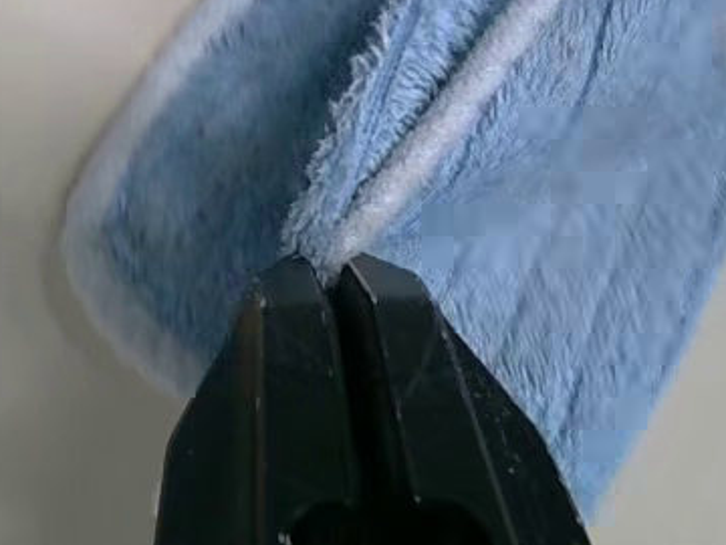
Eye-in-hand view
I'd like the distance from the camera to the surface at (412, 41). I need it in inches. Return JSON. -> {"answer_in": 4.6}
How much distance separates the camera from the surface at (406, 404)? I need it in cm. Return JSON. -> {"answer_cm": 6.9}
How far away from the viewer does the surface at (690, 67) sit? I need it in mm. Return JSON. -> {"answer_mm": 144}
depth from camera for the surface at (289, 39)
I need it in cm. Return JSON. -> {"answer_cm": 13.9}
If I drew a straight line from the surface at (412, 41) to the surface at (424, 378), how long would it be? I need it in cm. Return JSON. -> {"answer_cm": 6.2}
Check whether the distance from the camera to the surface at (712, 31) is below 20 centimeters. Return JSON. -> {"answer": true}
